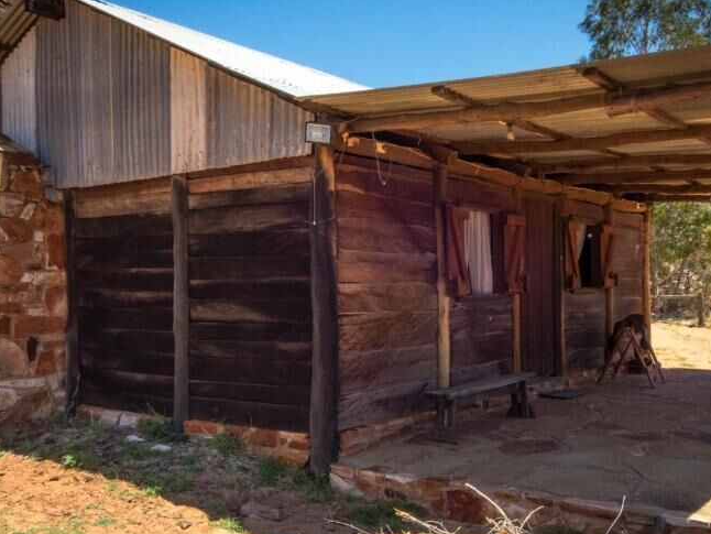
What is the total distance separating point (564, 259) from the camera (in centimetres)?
949

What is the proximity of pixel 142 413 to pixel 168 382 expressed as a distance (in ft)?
1.72

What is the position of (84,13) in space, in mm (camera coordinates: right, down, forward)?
(-2847, -2656, 8088)

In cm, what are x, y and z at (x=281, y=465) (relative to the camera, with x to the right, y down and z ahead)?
(-64, 172, 627)

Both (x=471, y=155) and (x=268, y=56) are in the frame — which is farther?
(x=268, y=56)

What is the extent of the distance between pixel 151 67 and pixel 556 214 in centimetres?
520

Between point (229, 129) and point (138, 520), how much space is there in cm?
338

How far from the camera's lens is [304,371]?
632cm

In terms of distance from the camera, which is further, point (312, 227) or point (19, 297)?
point (19, 297)

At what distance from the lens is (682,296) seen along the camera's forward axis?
64.6 ft

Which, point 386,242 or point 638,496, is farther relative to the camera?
point 386,242

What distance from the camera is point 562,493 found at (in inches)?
189

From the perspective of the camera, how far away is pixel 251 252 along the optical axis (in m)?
6.76

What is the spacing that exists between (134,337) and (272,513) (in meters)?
3.09

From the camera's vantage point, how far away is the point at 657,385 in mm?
9578

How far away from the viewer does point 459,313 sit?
7602 mm

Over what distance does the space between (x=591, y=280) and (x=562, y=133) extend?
4648 millimetres

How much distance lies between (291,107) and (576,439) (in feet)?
12.6

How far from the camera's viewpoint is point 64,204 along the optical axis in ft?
27.8

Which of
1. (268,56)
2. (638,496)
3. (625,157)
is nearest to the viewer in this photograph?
(638,496)

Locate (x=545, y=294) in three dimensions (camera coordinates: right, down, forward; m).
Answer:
(2.45, 0.36, 9.26)

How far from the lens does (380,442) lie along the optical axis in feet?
21.2

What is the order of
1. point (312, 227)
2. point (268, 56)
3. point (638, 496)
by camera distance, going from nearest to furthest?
point (638, 496)
point (312, 227)
point (268, 56)
